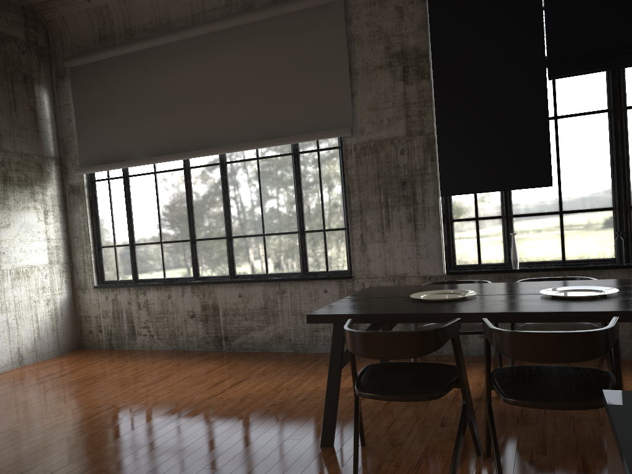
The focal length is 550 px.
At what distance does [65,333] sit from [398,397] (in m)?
6.77

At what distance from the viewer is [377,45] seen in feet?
21.5

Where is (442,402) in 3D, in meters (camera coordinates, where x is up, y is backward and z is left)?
(-1.32, -4.87, -1.12)

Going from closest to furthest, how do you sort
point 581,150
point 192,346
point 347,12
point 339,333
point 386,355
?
point 386,355 → point 339,333 → point 581,150 → point 347,12 → point 192,346

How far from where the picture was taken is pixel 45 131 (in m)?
8.36

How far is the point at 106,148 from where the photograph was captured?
27.0ft

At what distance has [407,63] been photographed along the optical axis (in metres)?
6.45

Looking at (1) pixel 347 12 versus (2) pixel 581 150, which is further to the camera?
(1) pixel 347 12

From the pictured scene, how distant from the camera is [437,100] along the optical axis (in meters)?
6.36

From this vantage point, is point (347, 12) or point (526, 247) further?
point (347, 12)

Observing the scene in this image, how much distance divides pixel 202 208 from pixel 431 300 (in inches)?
176

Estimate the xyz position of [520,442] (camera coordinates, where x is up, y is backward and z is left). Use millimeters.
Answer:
(-1340, -3897, -1457)

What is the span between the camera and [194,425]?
4.78 meters

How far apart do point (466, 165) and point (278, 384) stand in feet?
10.7

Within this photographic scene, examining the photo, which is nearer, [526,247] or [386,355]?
[386,355]

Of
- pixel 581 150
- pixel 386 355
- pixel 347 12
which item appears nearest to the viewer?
pixel 386 355

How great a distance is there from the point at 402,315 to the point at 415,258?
113 inches

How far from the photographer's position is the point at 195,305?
7.86 metres

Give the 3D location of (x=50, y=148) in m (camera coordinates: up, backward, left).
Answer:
(1.64, -8.42, 4.08)

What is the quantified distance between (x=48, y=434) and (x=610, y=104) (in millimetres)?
6385

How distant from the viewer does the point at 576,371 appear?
3.48 metres

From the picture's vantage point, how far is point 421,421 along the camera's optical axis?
446 centimetres

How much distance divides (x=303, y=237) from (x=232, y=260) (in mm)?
1139
